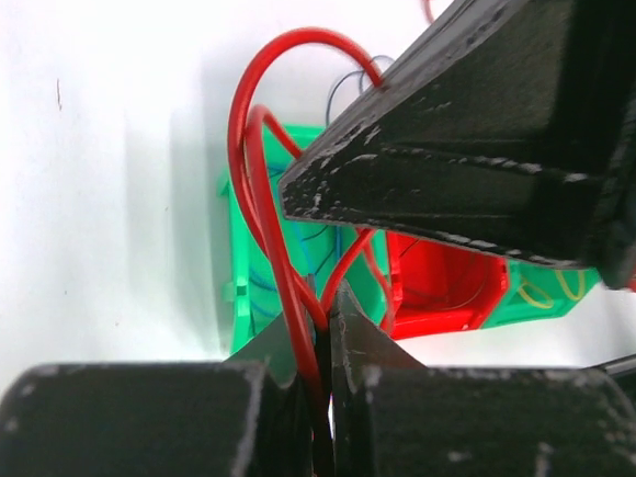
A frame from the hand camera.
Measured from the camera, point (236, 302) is 29.6 centimetres away.
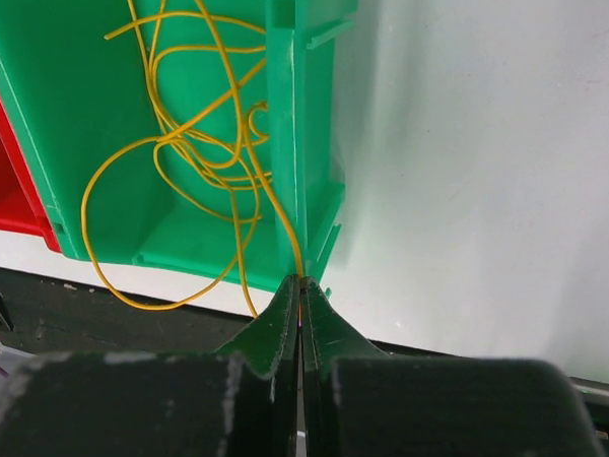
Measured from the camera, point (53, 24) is 16.2 centimetres away.
